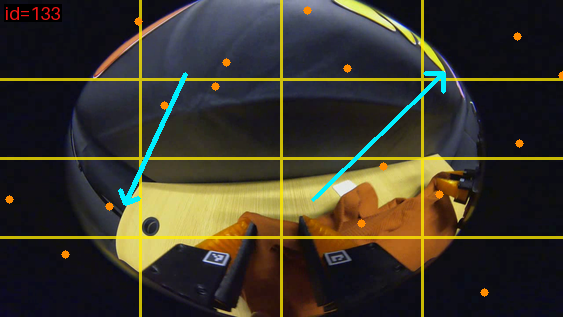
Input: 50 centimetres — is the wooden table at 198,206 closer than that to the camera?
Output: yes
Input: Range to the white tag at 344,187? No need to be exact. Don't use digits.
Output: twenty-nine centimetres
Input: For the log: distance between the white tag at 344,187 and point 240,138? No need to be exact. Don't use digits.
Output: twenty-five centimetres
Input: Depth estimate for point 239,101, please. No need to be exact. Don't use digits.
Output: fifteen centimetres
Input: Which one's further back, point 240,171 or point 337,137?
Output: point 240,171
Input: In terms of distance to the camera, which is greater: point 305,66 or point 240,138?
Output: point 240,138
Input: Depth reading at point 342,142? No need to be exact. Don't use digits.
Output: twenty-three centimetres
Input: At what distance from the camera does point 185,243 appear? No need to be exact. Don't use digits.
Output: eighteen centimetres
